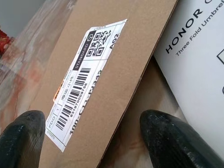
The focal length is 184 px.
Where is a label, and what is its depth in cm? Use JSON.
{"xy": [81, 81], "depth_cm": 15.2}
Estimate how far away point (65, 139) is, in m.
0.133
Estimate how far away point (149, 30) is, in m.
0.101
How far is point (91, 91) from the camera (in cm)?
13.3
